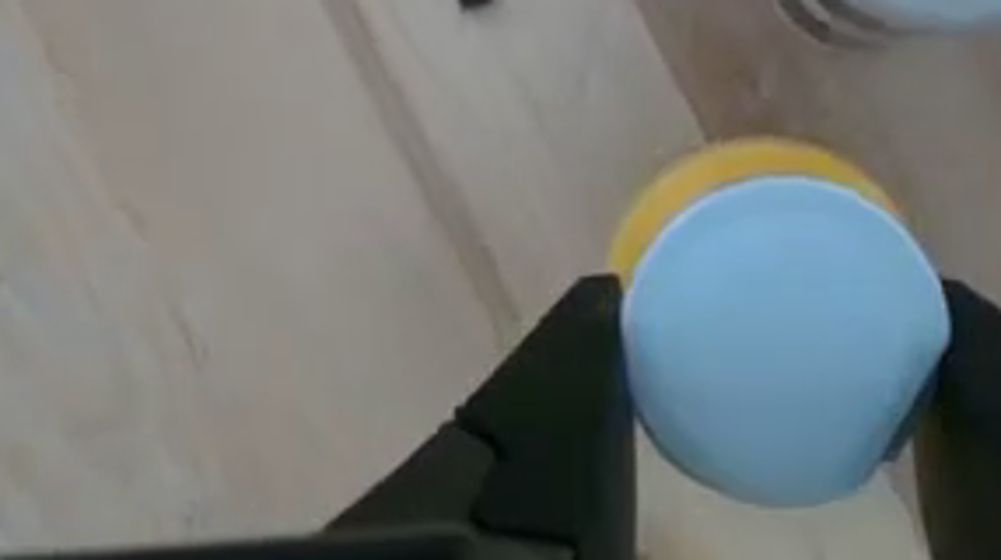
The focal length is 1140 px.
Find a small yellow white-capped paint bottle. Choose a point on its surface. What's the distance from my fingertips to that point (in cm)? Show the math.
Where the fingertips would meet: pixel (776, 322), depth: about 11.0 cm
Small yellow white-capped paint bottle: pixel (768, 257), depth: about 8.8 cm
Ahead = object depth - fingertip depth = 8.8 - 11.0 = -2.2 cm
Right of the fingertips: about -0.3 cm
Down from the fingertips: about -0.9 cm
Straight-line distance = sqrt(ahead^2 + right^2 + down^2) = sqrt((-2.2)^2 + (-0.3)^2 + (-0.9)^2) = 2.4 cm
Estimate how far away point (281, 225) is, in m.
0.19
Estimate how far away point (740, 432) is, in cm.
8.8
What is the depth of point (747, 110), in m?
0.19
